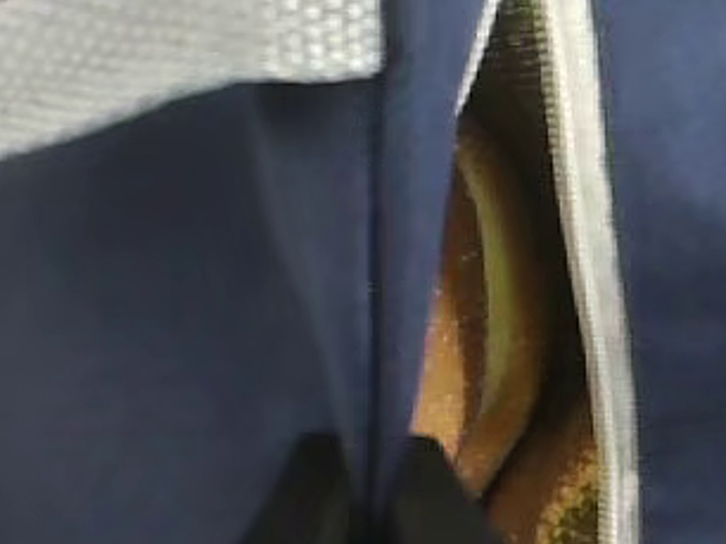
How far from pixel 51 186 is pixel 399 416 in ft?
0.16

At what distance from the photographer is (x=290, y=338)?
0.12 meters

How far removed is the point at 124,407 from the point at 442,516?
43mm

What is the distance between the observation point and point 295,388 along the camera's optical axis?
115mm

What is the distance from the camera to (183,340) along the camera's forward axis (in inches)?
4.77

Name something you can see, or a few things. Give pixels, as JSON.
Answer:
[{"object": "golden-brown bread", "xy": [537, 469]}]

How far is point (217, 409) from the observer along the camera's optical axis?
0.395 ft

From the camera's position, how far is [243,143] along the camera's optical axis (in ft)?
0.37

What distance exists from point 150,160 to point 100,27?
0.02 meters

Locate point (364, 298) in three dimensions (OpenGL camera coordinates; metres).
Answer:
(0.000, -0.002, -0.103)

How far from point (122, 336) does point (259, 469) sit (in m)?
0.02

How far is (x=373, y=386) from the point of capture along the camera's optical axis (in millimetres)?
104

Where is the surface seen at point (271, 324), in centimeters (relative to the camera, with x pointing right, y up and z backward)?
(-0.9, -0.5, -11.6)

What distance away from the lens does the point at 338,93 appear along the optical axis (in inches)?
4.03

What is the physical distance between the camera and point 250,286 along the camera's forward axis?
0.12 meters
